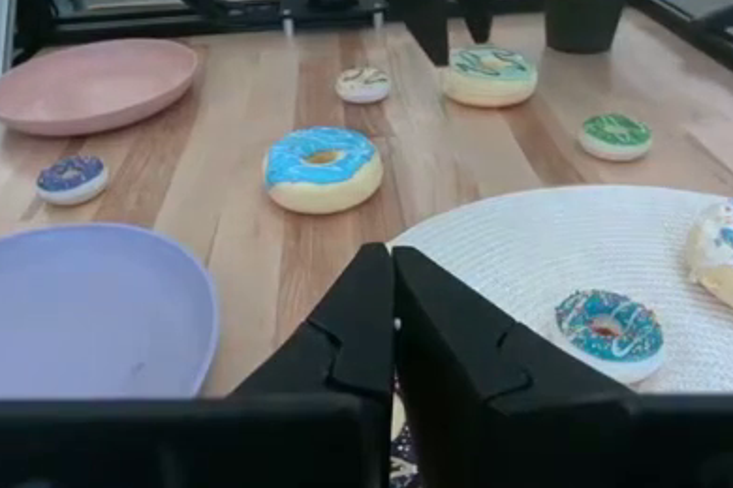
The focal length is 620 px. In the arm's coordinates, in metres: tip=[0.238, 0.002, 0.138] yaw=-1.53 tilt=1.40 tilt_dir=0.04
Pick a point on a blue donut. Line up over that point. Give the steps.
Blue donut: pixel (318, 156)
Spot straight below the gripper: below the picture
Error right in the picture ≈ -0.021 m
Error up in the picture ≈ 0.287 m
Picture right, in the arm's axes = (cos(yaw), sin(yaw)) = (cos(-1.53), sin(-1.53)) = (0.041, -0.999)
Picture up, in the arm's axes = (-sin(yaw), cos(yaw)) = (0.999, 0.041)
Move = error right * picture right + error up * picture up = -0.021 * (0.041, -0.999) + 0.287 * (0.999, 0.041) = (0.286, 0.033) m
Target = tip + move = (0.238, 0.002) + (0.286, 0.033) = (0.524, 0.035) m
Distance to move = sqrt(0.286^2 + 0.033^2) = 0.288 m
Lined up before moving (within 0.02 m)? 0.288 >= 0.02, so no
